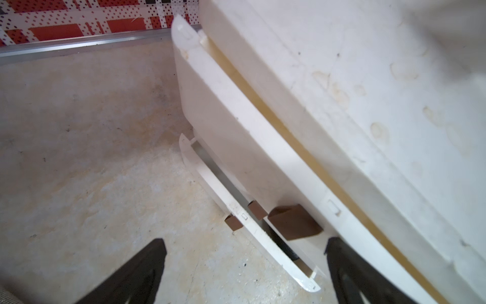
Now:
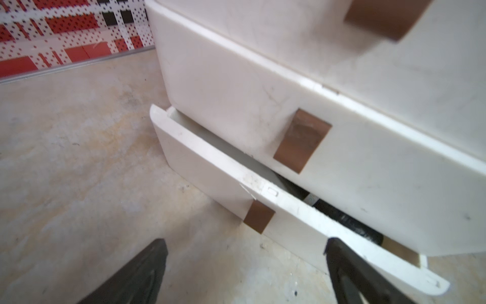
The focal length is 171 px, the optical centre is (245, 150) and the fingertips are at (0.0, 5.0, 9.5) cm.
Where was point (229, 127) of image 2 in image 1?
[228, 173]
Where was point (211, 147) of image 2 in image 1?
[215, 178]
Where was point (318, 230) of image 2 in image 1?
[262, 245]
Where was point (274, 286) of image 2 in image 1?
[233, 258]
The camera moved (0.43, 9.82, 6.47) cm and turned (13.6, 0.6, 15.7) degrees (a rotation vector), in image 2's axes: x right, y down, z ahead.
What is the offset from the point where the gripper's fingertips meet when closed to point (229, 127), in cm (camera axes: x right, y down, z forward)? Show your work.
Match in image 1: (228, 173)
Lens distortion: small
With the camera's turn undone = (228, 173) rotated by (-13.6, -0.6, -15.7) degrees = (238, 220)
Disparity in y = 220 - 127 = 93 px
Pixels from centre = 220 - 150 = 70 px
Depth = (focal length * move down - pixels from centre * move ahead) / disparity = (171 * 9.82 - 70 * 6.47) / 93 = (1679.22 - 452.9) / 93 = 1226.32 / 93 = 13.2 cm
Right of the camera = (x - centre x) * depth / focal length = (229 - 245) * 13.2 / 171 = -1.2 cm
Down from the camera = (y - centre y) * depth / focal length = (127 - 150) * 13.2 / 171 = -1.8 cm
From the fingertips = (right, down, depth) - fingertips = (-1.2, -1.8, 13.2) - (0.0, 5.0, 9.5) = (-1.2, -6.8, 3.7) cm
Between the fingers? no
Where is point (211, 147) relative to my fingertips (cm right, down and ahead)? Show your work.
Match in image 1: (215, 178)
Lens distortion: small
With the camera's turn undone = (215, 178) rotated by (-13.6, -0.6, -15.7) degrees = (226, 230)
Disparity in y = 230 - 147 = 83 px
Pixels from centre = 230 - 150 = 80 px
Depth = (focal length * move down - pixels from centre * move ahead) / disparity = (171 * 9.82 - 80 * 6.47) / 83 = (1679.22 - 517.6) / 83 = 1161.62 / 83 = 14.0 cm
Right of the camera = (x - centre x) * depth / focal length = (211 - 245) * 14.0 / 171 = -2.8 cm
Down from the camera = (y - centre y) * depth / focal length = (147 - 150) * 14.0 / 171 = -0.2 cm
From the fingertips = (right, down, depth) - fingertips = (-2.8, -0.2, 14.0) - (0.0, 5.0, 9.5) = (-2.8, -5.2, 4.5) cm
Between the fingers? no
